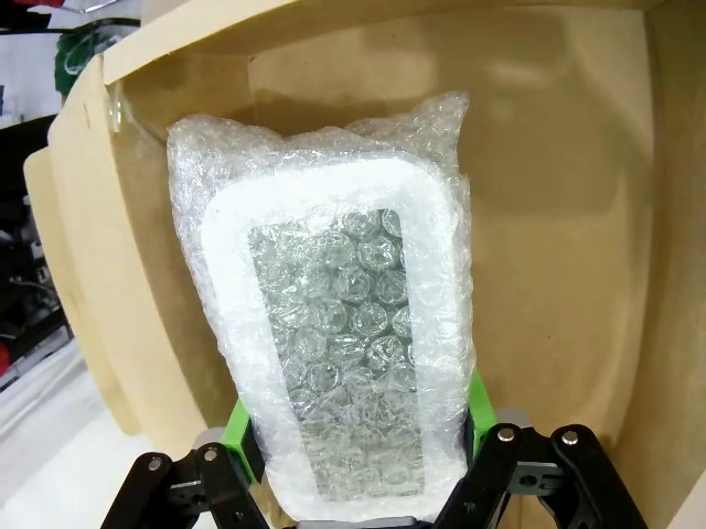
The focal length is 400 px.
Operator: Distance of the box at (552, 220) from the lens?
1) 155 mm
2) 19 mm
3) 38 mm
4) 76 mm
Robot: 1
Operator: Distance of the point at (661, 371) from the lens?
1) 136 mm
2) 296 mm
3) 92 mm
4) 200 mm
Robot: 1
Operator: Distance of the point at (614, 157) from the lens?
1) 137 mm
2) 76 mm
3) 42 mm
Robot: 1
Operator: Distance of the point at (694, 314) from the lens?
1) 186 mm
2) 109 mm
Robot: 2
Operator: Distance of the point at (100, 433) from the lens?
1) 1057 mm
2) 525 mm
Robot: 1
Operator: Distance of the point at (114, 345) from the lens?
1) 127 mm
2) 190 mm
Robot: 2
